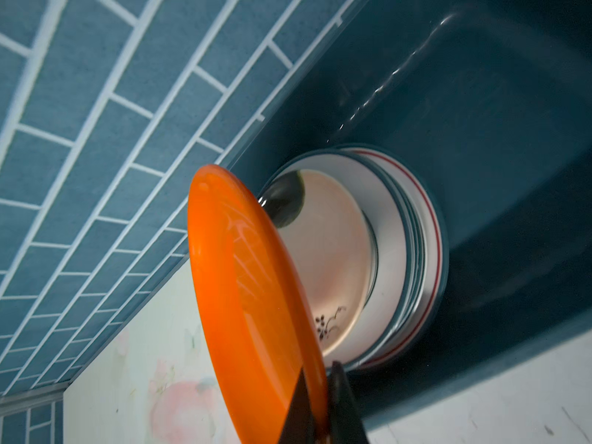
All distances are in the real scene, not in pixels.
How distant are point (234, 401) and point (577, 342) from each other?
0.758 ft

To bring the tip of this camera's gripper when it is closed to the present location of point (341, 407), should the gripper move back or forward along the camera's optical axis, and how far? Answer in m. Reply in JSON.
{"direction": "back", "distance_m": 0.026}

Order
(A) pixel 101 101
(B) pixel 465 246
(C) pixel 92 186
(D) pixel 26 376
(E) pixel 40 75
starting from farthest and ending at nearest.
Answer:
(D) pixel 26 376 → (C) pixel 92 186 → (A) pixel 101 101 → (E) pixel 40 75 → (B) pixel 465 246

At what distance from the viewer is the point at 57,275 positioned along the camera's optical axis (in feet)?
1.26

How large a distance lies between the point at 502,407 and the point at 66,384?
0.93m

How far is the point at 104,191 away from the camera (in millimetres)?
310

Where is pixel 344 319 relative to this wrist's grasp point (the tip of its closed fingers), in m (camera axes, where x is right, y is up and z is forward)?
(0.030, -0.016, 0.094)

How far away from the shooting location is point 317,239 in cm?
21.6

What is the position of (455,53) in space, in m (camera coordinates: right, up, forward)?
(0.146, 0.144, 0.221)

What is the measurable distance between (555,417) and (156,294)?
0.53 metres

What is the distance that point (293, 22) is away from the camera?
249 millimetres

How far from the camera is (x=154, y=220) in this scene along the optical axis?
37.7 cm

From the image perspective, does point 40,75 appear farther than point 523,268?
Yes

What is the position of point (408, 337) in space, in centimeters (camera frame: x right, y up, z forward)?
(8.7, -8.3, 18.2)

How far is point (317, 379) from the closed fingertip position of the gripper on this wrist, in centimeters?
2.9

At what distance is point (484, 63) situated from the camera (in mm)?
205

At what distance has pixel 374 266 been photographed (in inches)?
7.34

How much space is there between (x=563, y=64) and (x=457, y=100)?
0.07 metres

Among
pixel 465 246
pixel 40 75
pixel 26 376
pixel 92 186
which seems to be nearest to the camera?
pixel 465 246

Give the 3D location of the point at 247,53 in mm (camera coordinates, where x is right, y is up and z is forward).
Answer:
(-45, 153, 256)

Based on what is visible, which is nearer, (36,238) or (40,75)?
(40,75)

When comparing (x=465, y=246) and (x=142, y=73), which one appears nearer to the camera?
(x=465, y=246)

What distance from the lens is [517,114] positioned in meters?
0.18

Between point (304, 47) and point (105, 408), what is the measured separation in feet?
2.24

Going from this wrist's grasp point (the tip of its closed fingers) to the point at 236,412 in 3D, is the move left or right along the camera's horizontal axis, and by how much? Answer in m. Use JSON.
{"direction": "left", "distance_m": 0.046}

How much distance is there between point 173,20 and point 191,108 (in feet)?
0.24

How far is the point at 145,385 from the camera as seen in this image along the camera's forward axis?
43.8 cm
